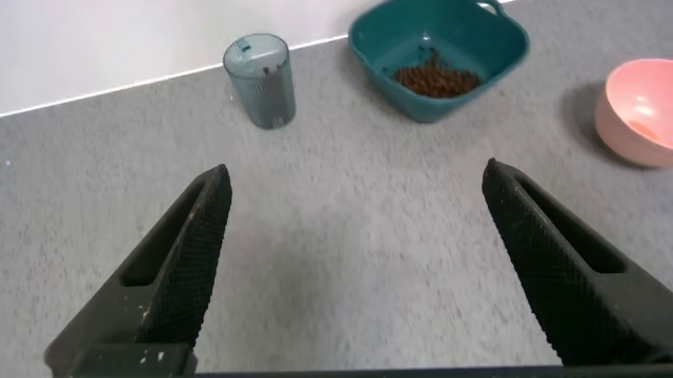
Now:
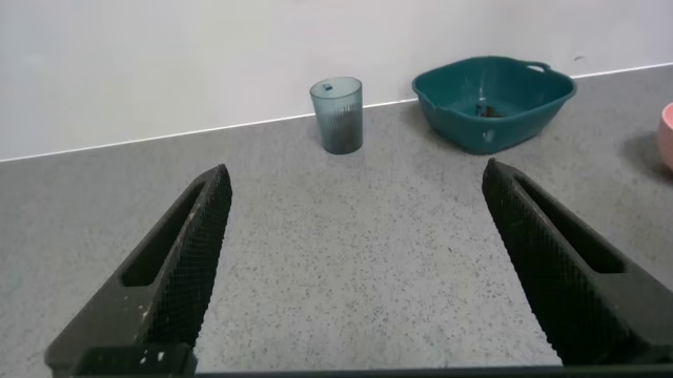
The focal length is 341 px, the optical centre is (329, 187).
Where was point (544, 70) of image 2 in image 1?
[496, 12]
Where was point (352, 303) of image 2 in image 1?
[313, 335]
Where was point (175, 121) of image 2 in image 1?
[42, 89]
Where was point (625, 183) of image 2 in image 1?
[561, 154]
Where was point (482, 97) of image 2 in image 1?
[425, 36]
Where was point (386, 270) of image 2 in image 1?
[342, 290]
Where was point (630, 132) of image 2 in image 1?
[569, 83]
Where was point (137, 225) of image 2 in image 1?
[42, 260]
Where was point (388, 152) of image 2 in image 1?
[327, 123]
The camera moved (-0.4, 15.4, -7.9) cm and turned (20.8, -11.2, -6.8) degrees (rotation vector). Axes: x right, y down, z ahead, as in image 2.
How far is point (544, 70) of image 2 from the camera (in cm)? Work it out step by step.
In image 1: (496, 12)
Lens distortion: small
Without the rotation = (496, 12) rotated by (-20.8, 11.2, 6.8) degrees = (578, 162)
Parallax in y = 162 - 70 = 92 px
Pixels from centre = 162 - 187 = -25 px
Depth = (focal length · move down - pixels from centre · move ahead) / parallax = (341 · 15.4 - (-25) · (-7.9)) / 92 = (5251.4 - 197.5) / 92 = 5053.9 / 92 = 54.9 cm
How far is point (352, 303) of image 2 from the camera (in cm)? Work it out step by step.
In image 1: (313, 335)
Lens distortion: small
Without the rotation = (313, 335) rotated by (-20.8, 11.2, 6.8) degrees = (354, 521)
Parallax in y = 521 - 303 = 218 px
Pixels from centre = 521 - 187 = 334 px
Depth = (focal length · move down - pixels from centre · move ahead) / parallax = (341 · 15.4 - 334 · (-7.9)) / 218 = (5251.4 - (-2638.6)) / 218 = 7890 / 218 = 36.2 cm
